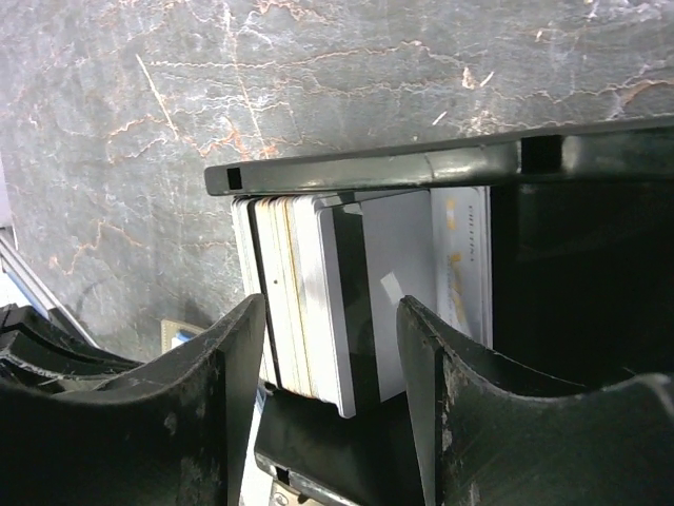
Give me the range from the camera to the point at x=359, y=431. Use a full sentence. In camera coordinates, the point at x=359, y=431 has a depth of 160 mm.
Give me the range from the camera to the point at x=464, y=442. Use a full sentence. In camera coordinates, the point at x=464, y=442 has a depth of 75 mm.
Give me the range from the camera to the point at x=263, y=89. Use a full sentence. In camera coordinates, the point at x=263, y=89 has a depth of 221 mm.
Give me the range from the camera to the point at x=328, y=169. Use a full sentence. In camera coordinates, the point at x=328, y=169 has a depth of 111 mm.
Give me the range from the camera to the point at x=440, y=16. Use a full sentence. In camera coordinates, the point at x=440, y=16 has a depth of 156 mm.
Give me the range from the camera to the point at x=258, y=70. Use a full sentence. In camera coordinates, the point at x=258, y=70 has a depth of 220 mm.
